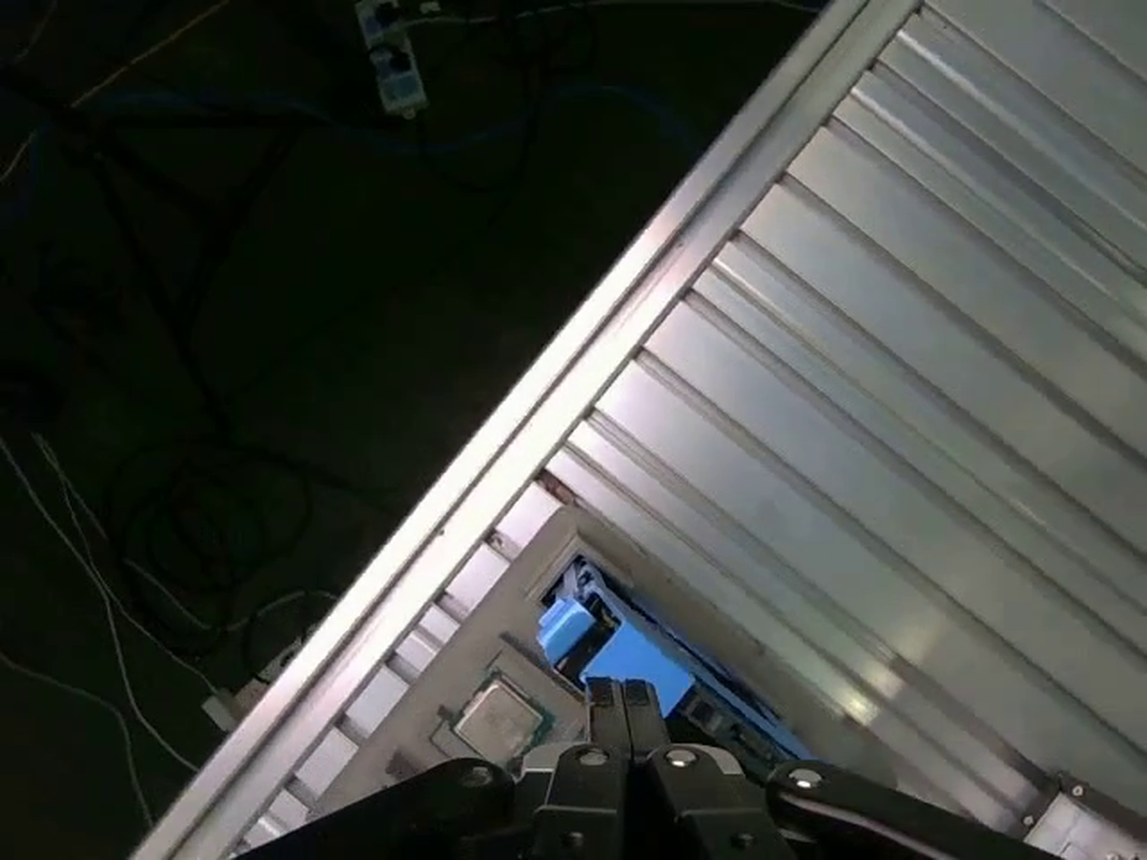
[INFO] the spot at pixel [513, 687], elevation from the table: 2 cm.
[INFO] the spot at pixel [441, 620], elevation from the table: 0 cm.
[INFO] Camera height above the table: 36 cm.
